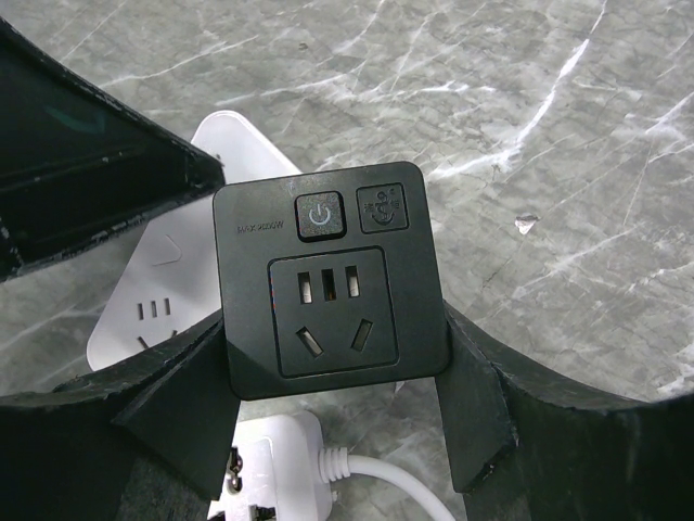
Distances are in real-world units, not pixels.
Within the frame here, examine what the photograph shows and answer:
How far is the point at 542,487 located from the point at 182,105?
0.280 meters

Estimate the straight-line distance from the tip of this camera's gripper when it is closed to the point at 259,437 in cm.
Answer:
6.7

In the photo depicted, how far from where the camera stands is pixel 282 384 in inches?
4.38

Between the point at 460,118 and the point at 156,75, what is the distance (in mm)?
199

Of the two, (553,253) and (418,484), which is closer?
(418,484)

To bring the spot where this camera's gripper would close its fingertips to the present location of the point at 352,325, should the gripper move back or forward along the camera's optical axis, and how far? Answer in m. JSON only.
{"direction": "back", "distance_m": 0.036}

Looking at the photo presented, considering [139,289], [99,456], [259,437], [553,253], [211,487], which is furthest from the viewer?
[553,253]

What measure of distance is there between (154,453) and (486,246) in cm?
17.9

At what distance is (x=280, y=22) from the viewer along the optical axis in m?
0.282

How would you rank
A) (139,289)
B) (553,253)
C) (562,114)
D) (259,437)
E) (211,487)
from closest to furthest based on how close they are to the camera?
(211,487)
(259,437)
(139,289)
(553,253)
(562,114)

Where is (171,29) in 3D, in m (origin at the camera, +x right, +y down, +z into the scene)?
(-0.126, -0.157, 0.291)

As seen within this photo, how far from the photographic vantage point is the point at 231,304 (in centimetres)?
11.3

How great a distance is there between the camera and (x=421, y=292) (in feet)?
0.378

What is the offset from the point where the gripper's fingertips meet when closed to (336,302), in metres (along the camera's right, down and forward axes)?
(0.000, -0.007, -0.036)

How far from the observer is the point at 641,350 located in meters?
0.194

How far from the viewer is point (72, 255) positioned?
13.3 centimetres

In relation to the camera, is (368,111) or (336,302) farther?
(368,111)

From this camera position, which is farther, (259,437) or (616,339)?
(616,339)

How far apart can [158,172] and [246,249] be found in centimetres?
6.4

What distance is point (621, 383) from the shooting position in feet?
0.627

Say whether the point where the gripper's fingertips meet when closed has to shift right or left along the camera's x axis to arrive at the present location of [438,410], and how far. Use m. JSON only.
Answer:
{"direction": "right", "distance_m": 0.044}

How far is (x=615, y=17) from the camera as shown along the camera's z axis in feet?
0.834

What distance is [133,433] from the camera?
0.235 feet

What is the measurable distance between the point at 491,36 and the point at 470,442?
0.248 meters

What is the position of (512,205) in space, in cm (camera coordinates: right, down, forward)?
(8.3, -2.8, 22.3)

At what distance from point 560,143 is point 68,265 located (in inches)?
11.18

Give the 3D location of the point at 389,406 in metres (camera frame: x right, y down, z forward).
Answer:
(0.016, 0.069, 0.199)
